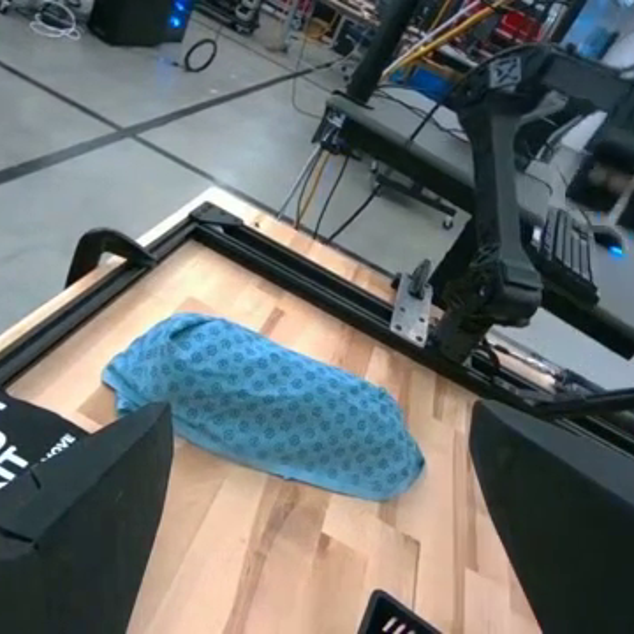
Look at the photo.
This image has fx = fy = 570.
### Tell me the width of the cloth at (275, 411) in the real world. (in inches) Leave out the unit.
4.1

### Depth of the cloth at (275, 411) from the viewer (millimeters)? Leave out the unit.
478

